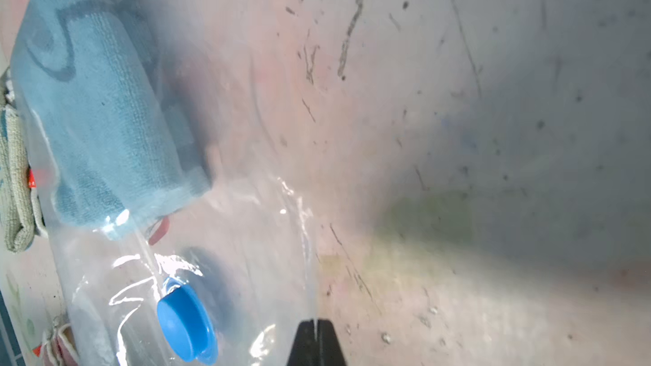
How much should the claw move across and up or down to aim at the blue towel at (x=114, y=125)?
(A) 10 cm to the left, 4 cm up (B) 10 cm to the right, 4 cm down (C) 10 cm to the left, 4 cm down (D) 10 cm to the right, 4 cm up
=> (A)
In the direction the gripper is pointing, how far off is the blue towel?
(A) 4 cm (B) 15 cm (C) 7 cm (D) 31 cm
=> (C)
